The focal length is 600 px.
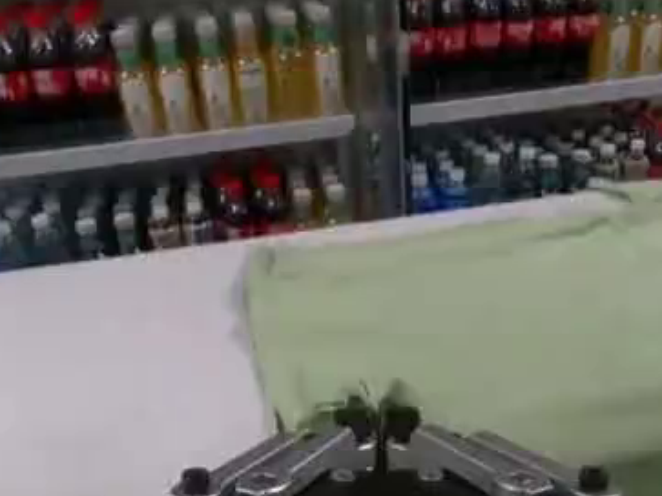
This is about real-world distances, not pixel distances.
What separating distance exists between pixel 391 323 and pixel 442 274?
73 mm

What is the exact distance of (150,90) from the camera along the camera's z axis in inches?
44.46

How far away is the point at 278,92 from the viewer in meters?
1.184

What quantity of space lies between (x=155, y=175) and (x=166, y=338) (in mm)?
1081

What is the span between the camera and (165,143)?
1.139 m

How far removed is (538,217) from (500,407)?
0.824ft

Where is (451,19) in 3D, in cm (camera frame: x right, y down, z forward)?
(23.8, -45.1, 119.9)

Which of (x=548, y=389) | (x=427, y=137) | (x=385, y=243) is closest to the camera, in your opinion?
(x=548, y=389)

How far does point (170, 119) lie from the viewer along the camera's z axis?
3.786ft

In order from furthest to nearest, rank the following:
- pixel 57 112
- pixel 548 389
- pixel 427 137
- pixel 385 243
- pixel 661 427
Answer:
pixel 427 137 > pixel 57 112 > pixel 385 243 > pixel 548 389 > pixel 661 427

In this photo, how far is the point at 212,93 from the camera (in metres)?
1.155

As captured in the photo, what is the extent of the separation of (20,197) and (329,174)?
2.185ft

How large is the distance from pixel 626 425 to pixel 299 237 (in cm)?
30.0

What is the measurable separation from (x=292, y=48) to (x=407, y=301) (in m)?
0.883

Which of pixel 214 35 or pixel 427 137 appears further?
pixel 427 137

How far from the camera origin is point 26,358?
374 mm

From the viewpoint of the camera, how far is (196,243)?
1240 mm

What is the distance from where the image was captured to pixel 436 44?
1203 mm

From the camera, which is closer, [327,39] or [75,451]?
[75,451]

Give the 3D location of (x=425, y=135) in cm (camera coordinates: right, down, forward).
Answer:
(23.0, -27.1, 147.0)

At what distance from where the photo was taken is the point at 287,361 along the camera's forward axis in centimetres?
34.7

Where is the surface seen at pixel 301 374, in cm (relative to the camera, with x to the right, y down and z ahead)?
(-1.6, 7.1, 33.5)

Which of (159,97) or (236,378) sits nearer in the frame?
(236,378)
